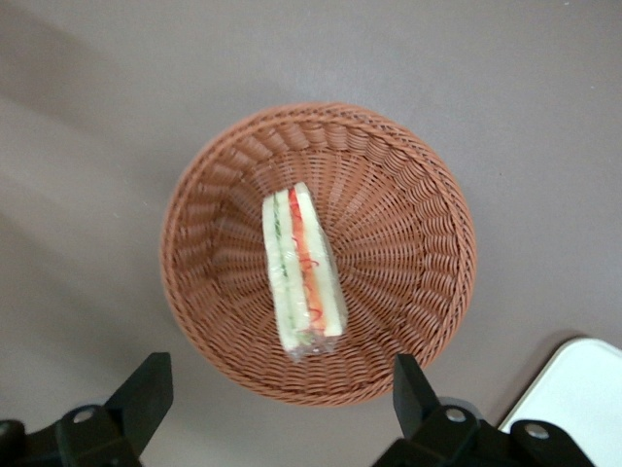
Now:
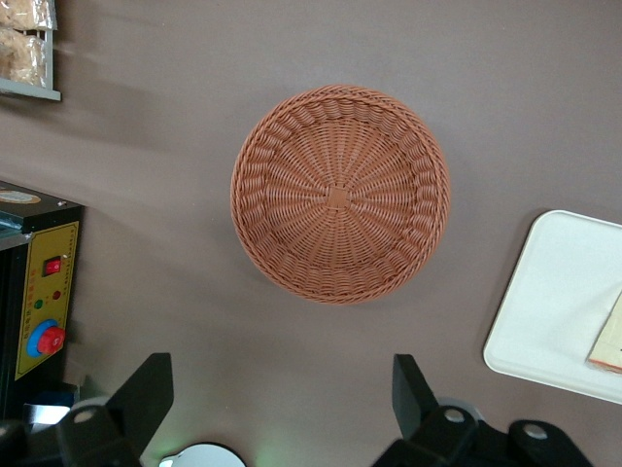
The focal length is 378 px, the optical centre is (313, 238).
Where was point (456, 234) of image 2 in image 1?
[458, 338]
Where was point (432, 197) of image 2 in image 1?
[445, 291]
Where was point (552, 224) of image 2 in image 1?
[582, 355]
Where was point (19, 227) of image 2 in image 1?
out of view
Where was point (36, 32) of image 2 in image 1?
out of view
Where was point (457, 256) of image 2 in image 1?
[452, 365]
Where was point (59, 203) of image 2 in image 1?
out of view
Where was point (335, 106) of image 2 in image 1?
[343, 135]
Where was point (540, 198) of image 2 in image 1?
[576, 319]
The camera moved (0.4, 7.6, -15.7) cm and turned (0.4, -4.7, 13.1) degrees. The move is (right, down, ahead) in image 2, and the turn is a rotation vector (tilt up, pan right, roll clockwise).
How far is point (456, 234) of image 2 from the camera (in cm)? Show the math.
In image 1: (458, 338)
Lens distortion: small
Corrected for the turn = (458, 338) rotated by (-0.4, 4.7, -13.1) degrees = (515, 304)
Shift in y = 304 - 234 = 70 px
Pixels from centre = 304 - 238 = 66 px
Depth = (focal length * move down - pixels from centre * move ahead) / shift = (378 * 7.6 - 66 * (-15.7)) / 70 = (2872.8 - (-1036.2)) / 70 = 3909 / 70 = 55.8 cm
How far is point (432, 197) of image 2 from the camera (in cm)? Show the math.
In image 1: (445, 291)
Lens distortion: small
Corrected for the turn = (445, 291) rotated by (-0.4, 4.7, -13.1) degrees = (490, 260)
Shift in y = 260 - 197 = 63 px
Pixels from centre = 260 - 238 = 22 px
Depth = (focal length * move down - pixels from centre * move ahead) / shift = (378 * 7.6 - 22 * (-15.7)) / 63 = (2872.8 - (-345.4)) / 63 = 3218.2 / 63 = 51.1 cm
